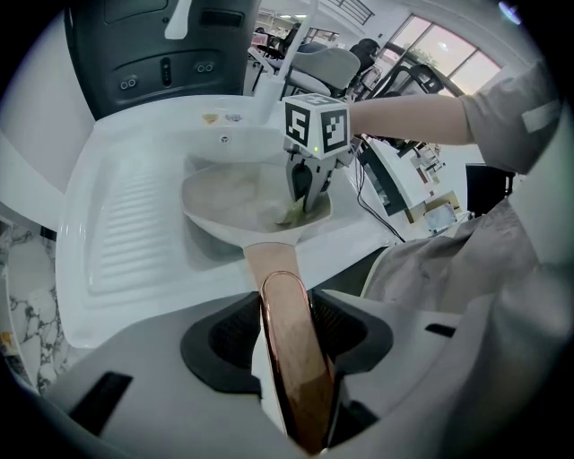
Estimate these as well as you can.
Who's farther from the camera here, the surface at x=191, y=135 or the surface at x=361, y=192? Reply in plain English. Probably the surface at x=361, y=192.
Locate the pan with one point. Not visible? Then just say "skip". x=229, y=193
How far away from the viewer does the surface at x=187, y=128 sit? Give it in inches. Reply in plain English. Roughly 8.6 inches.
